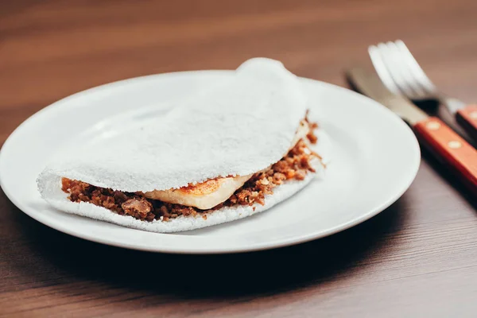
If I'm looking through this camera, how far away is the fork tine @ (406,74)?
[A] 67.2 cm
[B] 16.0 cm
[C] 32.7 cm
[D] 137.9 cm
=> A
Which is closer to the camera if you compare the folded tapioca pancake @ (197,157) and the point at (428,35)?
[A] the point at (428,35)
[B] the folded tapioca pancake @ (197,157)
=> B
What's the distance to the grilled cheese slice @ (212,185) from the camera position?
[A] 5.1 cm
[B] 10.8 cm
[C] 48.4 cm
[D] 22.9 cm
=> C
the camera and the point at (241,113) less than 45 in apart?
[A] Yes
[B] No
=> A
